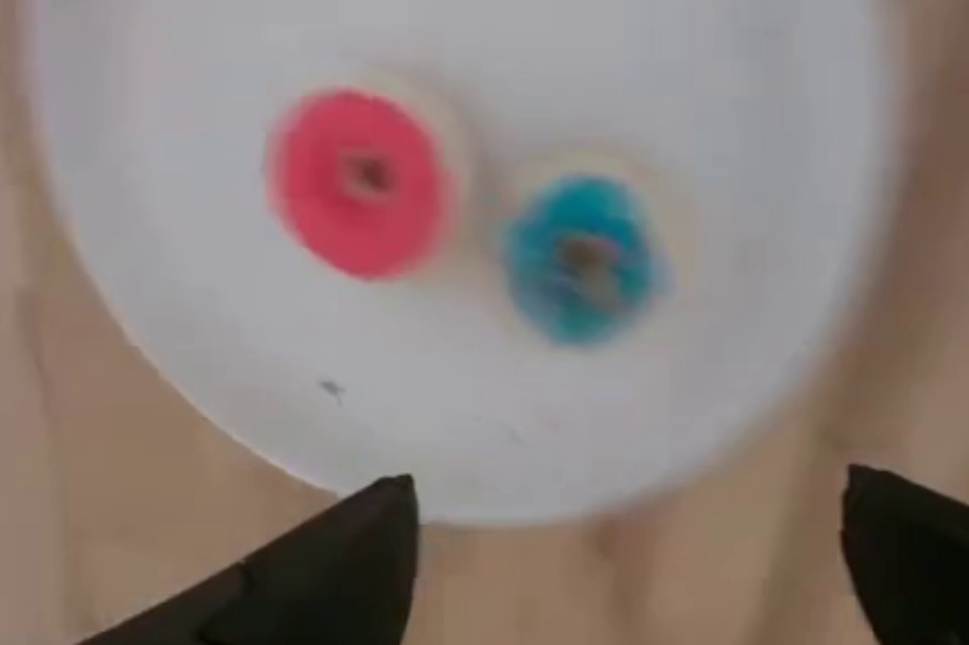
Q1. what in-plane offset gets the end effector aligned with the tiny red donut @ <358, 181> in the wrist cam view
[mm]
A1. left by 66, then up by 34

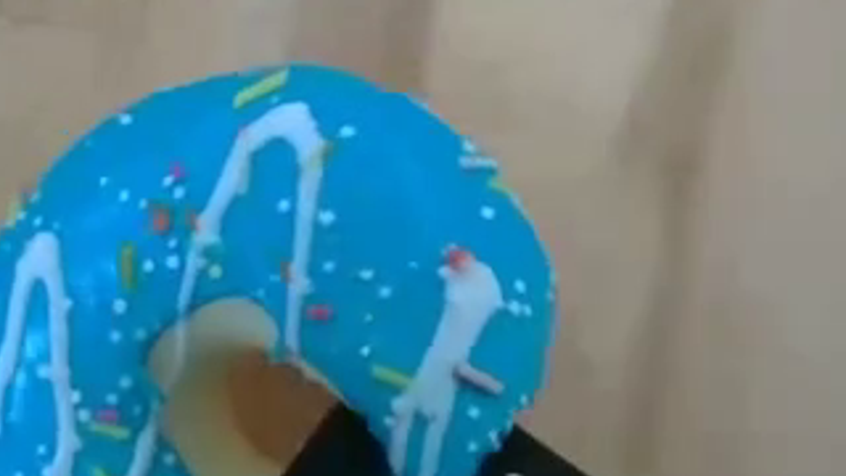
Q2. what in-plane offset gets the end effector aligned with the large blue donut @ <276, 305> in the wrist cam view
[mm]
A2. left by 16, then up by 18

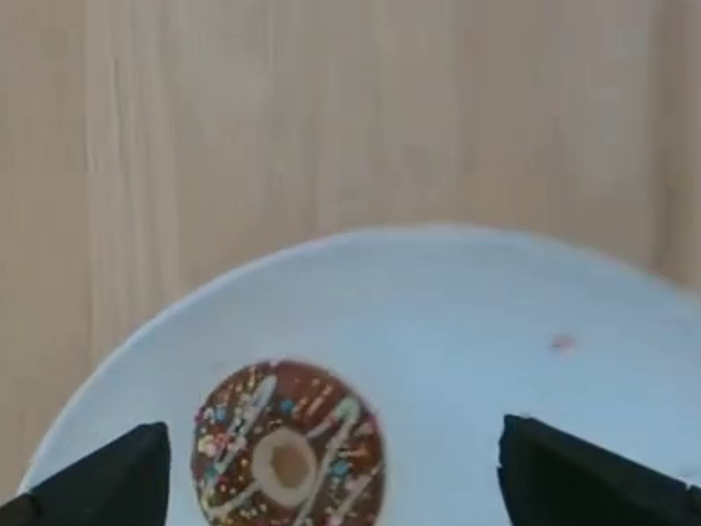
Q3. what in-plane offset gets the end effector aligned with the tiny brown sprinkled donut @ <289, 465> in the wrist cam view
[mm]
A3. left by 7, then down by 13

